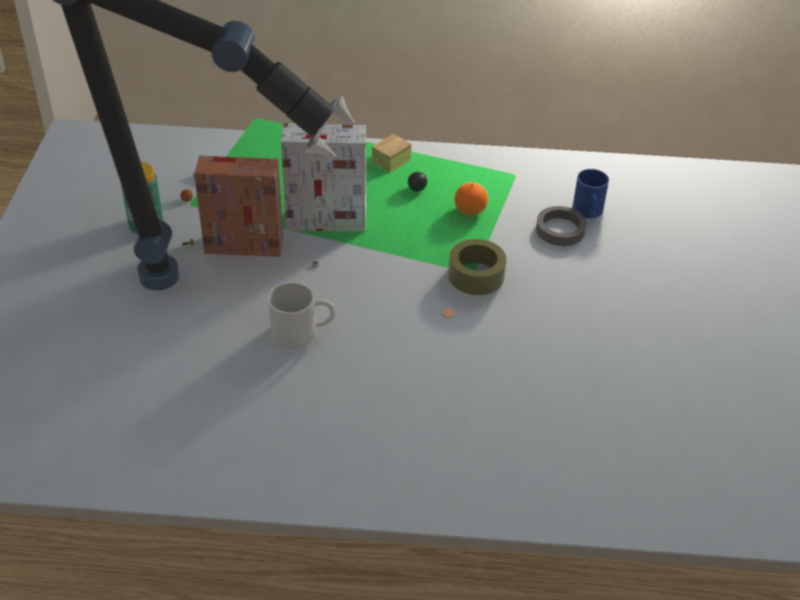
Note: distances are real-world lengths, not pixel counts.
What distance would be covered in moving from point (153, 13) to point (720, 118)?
1.582m

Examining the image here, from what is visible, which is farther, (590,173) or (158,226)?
(590,173)

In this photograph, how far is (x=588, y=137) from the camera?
2858 millimetres

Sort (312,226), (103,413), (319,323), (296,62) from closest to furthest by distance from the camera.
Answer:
(103,413), (319,323), (312,226), (296,62)

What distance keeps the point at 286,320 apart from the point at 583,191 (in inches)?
27.64

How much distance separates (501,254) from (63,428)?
0.868 m

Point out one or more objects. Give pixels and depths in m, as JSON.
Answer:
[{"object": "box", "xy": [239, 205], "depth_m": 2.122}]

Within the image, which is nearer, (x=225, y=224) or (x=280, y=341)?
(x=280, y=341)

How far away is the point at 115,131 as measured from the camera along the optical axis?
189.7cm

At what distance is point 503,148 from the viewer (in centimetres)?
249.3

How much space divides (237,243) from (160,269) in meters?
0.164

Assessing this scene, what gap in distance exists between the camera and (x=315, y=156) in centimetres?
214.0

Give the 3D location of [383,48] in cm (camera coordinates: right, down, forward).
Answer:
(-4.0, -61.5, 272.3)

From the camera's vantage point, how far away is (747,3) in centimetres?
257.2

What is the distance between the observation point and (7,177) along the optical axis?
11.180 feet

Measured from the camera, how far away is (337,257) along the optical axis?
2212 mm

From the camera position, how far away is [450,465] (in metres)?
1.842

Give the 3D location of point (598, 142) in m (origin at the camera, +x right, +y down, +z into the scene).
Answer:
(0.511, -0.405, 2.866)
